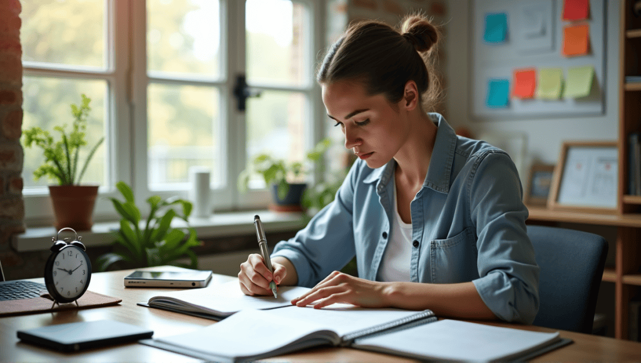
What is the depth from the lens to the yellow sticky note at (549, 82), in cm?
302.3
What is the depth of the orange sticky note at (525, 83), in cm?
312.9
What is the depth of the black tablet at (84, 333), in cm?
98.6
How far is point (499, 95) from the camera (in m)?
3.262
